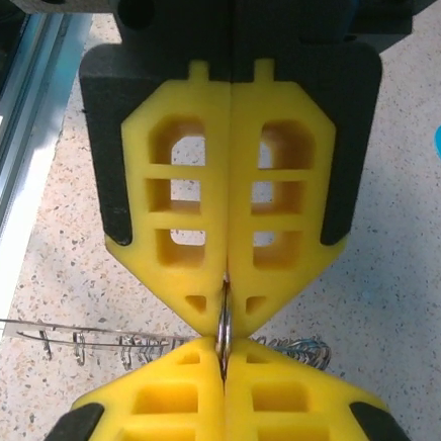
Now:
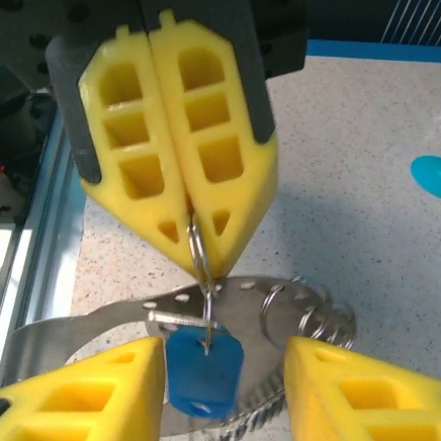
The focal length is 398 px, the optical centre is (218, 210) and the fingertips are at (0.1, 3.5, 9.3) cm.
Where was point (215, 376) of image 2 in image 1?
out of view
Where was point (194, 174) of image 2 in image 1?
[241, 256]
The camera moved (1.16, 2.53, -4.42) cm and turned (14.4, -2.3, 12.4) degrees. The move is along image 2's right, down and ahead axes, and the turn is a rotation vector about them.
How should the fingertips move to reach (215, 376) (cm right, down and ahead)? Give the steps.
In image 1: out of view, so can't triangulate
Estimated depth ≈ 10.3 cm
Right of the camera = (x − centre x) × depth ÷ focal length = (215 − 218) × 10.3 ÷ 398 = -0.1 cm
Down from the camera = (y − centre y) × depth ÷ focal length = (376 − 210) × 10.3 ÷ 398 = 4.3 cm
From the fingertips = (right, down, depth) − fingertips = (-0.1, 4.3, 10.3) − (0.1, 3.5, 9.3) = (-0.2, 0.8, 1.0) cm
If I closed now, would that point be between the fingertips? maybe
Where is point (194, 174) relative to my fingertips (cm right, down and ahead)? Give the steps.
In image 1: (241, 256)
Lens distortion: small
With the camera's turn undone = (241, 256) rotated by (-14.4, 2.3, -12.4) degrees = (280, 354)
Parallax in y = 354 − 174 = 180 px
Pixels from centre = 354 − 210 = 144 px
Depth = (focal length × move down − pixels from centre × move ahead) ÷ parallax = (398 × 2.53 − 144 × (-4.42)) ÷ 180 = (1006.94 − (-636.48)) ÷ 180 = 1643.42 ÷ 180 = 9.1 cm
Right of the camera = (x − centre x) × depth ÷ focal length = (194 − 218) × 9.1 ÷ 398 = -0.5 cm
Down from the camera = (y − centre y) × depth ÷ focal length = (174 − 210) × 9.1 ÷ 398 = -0.8 cm
From the fingertips = (right, down, depth) − fingertips = (-0.5, -0.8, 9.1) − (0.1, 3.5, 9.3) = (-0.6, -4.3, -0.2) cm
If I closed now, would that point be between the fingertips? no
